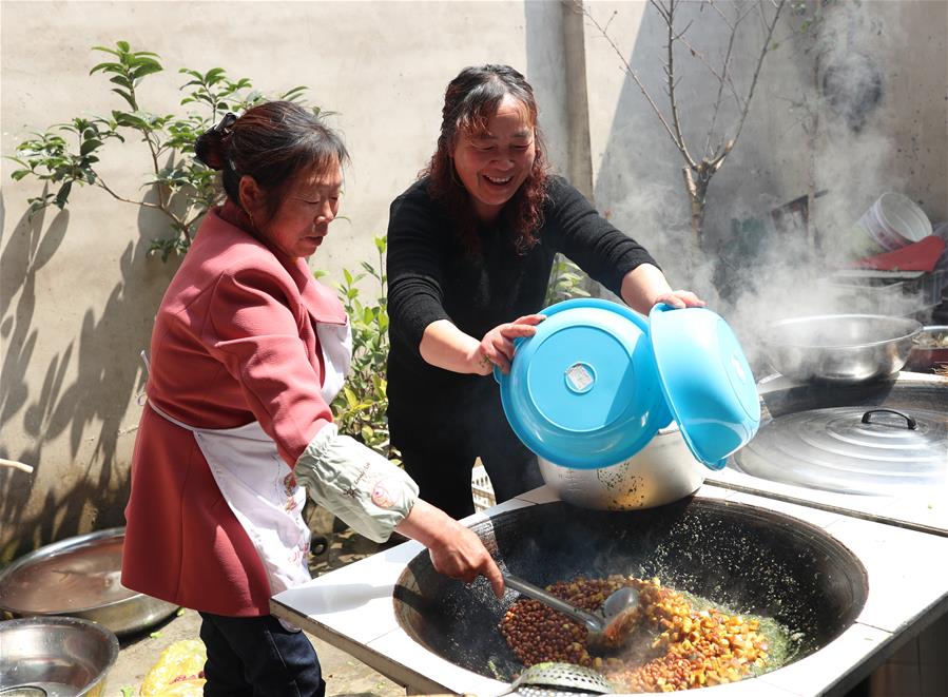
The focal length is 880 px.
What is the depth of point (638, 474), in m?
2.014
